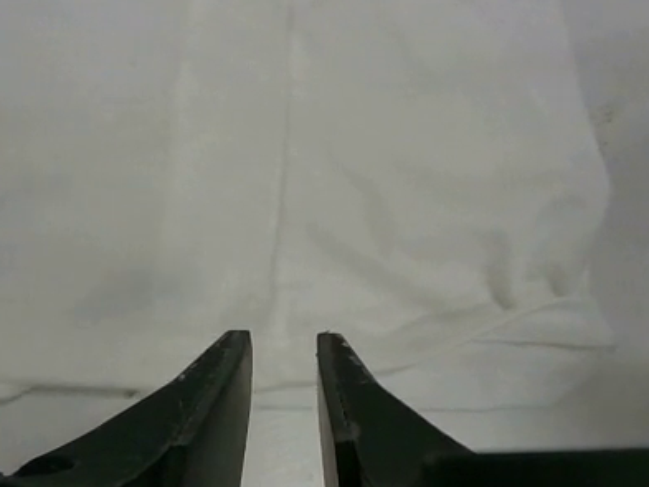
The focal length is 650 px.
| viewer distance to the surface at <598, 12> | 11.3 in |
| viewer distance to the surface at <547, 38> | 10.9 in |
| viewer distance to the surface at <535, 335> | 10.2 in |
